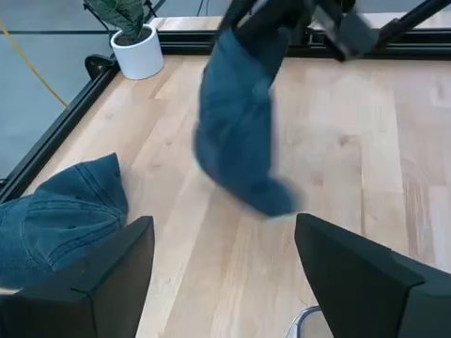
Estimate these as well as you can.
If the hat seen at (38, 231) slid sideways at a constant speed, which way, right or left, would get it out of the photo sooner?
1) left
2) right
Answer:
1) left
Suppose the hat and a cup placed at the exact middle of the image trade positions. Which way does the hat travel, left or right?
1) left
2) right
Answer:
2) right
